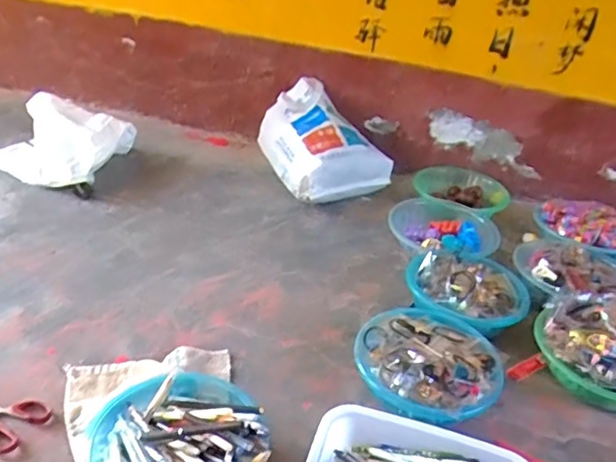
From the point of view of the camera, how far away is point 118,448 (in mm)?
697

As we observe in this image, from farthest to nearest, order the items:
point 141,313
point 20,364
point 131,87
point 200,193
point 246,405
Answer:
point 131,87, point 200,193, point 141,313, point 20,364, point 246,405

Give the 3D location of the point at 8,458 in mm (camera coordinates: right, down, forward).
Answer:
(-402, 305, 747)

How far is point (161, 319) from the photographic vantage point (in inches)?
39.73

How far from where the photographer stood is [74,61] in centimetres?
193.1

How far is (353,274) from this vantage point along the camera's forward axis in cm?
121.3

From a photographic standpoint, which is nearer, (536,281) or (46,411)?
(46,411)

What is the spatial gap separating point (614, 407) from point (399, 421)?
379 mm

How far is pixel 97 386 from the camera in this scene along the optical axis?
2.835 ft

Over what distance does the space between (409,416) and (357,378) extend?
125 mm

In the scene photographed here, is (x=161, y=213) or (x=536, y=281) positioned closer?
(x=536, y=281)

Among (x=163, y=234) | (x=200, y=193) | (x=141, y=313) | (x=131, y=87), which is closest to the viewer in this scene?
(x=141, y=313)

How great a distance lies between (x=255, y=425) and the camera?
712 millimetres

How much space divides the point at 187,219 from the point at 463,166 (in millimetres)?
839

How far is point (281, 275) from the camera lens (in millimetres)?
1152

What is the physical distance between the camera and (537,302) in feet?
3.627

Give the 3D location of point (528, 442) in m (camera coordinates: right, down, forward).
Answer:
(0.333, 0.320, 0.841)

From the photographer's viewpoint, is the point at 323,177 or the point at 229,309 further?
the point at 323,177

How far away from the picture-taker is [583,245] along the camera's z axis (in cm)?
123.5

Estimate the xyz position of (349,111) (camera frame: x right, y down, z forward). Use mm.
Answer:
(126, -362, 1690)

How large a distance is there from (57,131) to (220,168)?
0.448 m

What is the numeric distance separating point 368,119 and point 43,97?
0.923m

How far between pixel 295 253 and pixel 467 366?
525 mm
